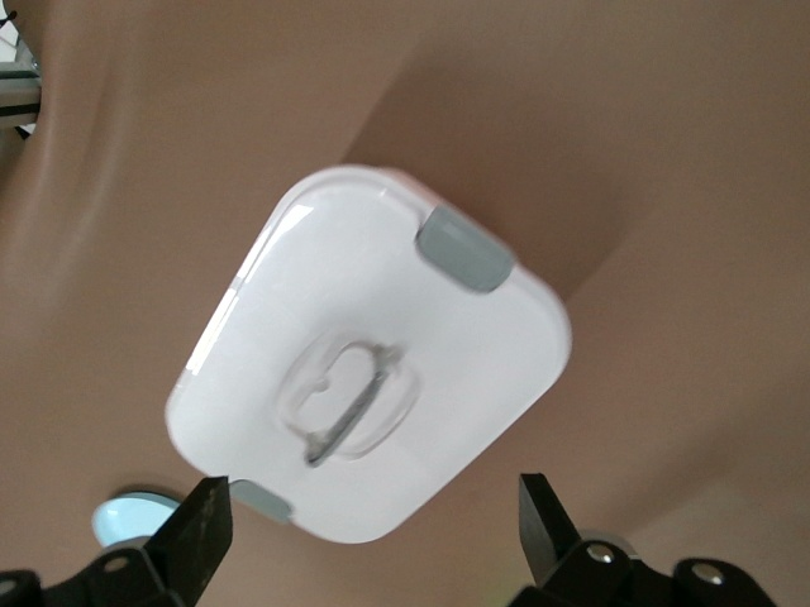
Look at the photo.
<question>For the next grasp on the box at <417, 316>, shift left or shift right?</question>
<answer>Hmm, right.</answer>
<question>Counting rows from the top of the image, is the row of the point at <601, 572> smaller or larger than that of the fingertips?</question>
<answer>The row number is larger for the point at <601, 572>.</answer>
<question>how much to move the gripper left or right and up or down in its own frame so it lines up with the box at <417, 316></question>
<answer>Shift 19 millimeters right and 30 millimeters up.</answer>
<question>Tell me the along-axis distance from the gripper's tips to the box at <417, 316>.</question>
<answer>Around 193 millimeters to go.</answer>
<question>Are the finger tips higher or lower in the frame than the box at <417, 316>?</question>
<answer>In the frame, the finger tips appear lower than the box at <417, 316>.</answer>
